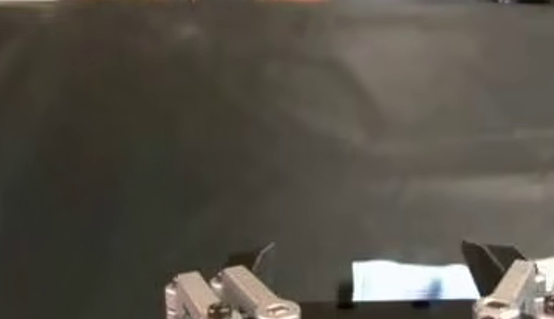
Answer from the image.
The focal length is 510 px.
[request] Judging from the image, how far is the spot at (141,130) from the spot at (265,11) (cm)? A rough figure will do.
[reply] 15cm.
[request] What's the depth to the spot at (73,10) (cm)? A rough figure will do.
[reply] 42cm.
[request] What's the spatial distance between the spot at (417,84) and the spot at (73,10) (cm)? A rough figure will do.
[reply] 27cm.
